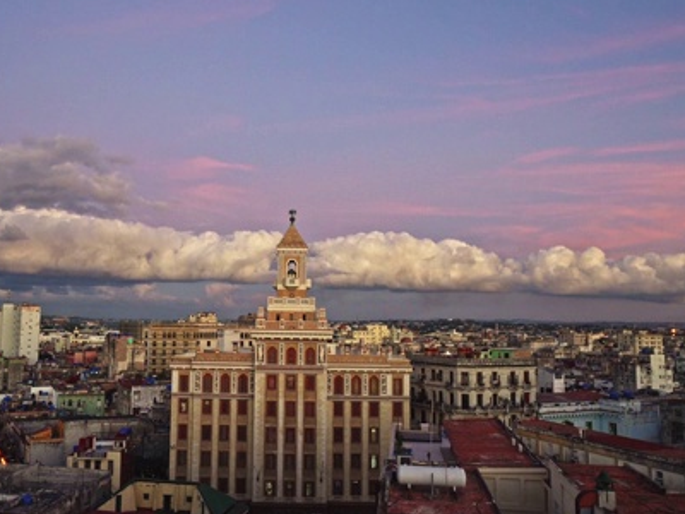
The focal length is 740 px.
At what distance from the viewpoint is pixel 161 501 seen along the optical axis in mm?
46239

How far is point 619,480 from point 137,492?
97.7 ft

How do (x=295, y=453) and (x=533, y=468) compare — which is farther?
(x=295, y=453)

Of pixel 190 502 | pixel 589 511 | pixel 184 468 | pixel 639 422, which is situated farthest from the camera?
pixel 639 422

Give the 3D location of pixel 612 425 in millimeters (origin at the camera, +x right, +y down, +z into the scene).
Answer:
(27192, 17182, 77764)

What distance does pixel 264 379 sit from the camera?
2544 inches

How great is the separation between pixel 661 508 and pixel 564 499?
14.8 feet

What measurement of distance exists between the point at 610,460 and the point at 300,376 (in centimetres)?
3046

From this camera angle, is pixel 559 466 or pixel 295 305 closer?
pixel 559 466

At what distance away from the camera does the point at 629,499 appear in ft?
80.6

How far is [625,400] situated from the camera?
272 ft

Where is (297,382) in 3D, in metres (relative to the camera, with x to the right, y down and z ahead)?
(-4.03, 11.10, 64.81)

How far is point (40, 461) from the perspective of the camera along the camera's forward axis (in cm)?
5989

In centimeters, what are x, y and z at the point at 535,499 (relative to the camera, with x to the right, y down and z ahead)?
(776, 986, 3085)

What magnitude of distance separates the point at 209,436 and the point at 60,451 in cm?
1279

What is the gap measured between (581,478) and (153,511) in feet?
88.8

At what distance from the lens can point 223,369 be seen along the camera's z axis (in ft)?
213

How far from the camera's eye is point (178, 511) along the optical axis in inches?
1812

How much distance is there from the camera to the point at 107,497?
44594 millimetres

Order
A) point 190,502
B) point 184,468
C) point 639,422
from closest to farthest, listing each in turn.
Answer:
1. point 190,502
2. point 184,468
3. point 639,422

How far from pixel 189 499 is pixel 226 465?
1751 cm

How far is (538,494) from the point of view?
30768mm

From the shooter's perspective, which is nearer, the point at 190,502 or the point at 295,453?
the point at 190,502
